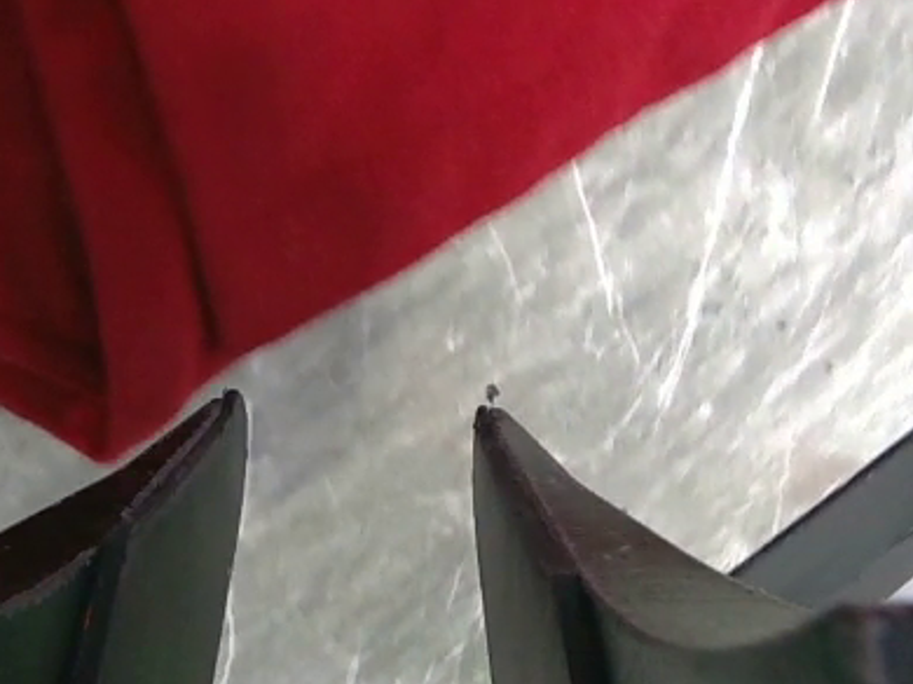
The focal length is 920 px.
Is the closest approach of the TCP's axis to the red cloth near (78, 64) within 40mm?
Answer: no
What forward advance puts the fingertips level with the red cloth?
Answer: ~24mm
